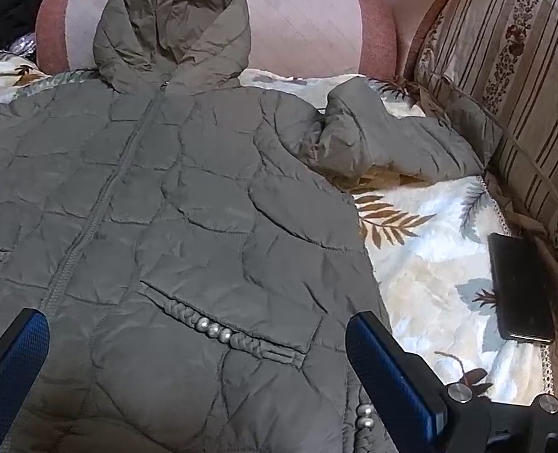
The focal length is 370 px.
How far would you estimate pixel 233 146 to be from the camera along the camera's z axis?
452 millimetres

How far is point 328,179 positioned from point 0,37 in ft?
2.700

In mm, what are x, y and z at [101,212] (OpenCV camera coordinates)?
(-175, -13, 334)

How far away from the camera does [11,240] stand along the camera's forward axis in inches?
11.04

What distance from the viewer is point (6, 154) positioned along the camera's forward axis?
1.212ft

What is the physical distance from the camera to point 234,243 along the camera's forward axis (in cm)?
33.3

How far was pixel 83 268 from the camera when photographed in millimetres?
279

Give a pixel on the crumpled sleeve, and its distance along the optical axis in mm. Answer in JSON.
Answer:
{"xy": [376, 141], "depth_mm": 415}

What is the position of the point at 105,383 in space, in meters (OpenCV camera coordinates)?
(-0.113, 0.110, 0.215)

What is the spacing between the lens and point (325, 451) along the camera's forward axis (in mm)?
213

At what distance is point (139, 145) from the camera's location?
430mm

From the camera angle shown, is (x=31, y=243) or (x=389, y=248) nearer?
(x=31, y=243)

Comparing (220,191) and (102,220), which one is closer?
(102,220)

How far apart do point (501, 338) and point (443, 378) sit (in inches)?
3.98

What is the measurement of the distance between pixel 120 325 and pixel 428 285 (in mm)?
300

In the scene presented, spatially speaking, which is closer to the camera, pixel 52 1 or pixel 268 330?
pixel 268 330

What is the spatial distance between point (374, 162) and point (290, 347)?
0.756ft

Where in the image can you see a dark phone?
[521, 291]

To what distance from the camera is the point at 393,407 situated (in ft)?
0.272
